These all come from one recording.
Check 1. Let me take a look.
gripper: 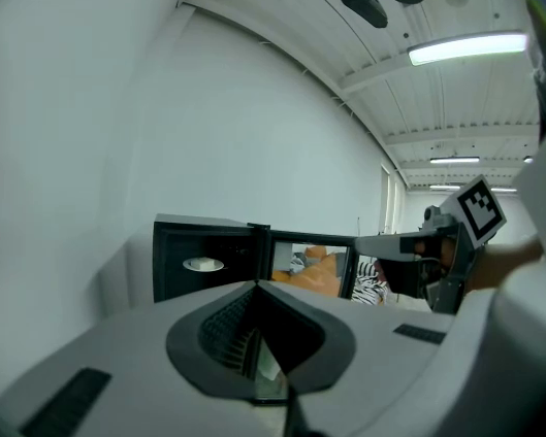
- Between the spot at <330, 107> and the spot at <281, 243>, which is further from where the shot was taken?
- the spot at <330, 107>
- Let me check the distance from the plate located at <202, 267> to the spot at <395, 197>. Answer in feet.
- 16.4 feet
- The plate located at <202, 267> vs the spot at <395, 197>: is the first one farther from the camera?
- no
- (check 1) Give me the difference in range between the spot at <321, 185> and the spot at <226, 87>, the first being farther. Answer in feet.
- 2.3 feet
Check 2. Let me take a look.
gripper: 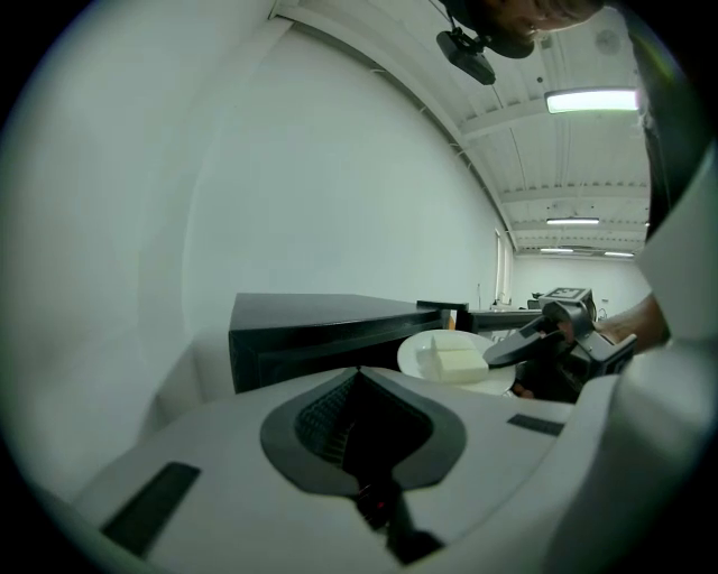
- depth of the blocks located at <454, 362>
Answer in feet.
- 0.5 feet
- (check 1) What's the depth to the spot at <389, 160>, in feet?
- 11.0 feet
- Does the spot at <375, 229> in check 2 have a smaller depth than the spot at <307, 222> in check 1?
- yes
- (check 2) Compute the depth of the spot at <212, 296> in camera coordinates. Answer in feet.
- 1.4 feet
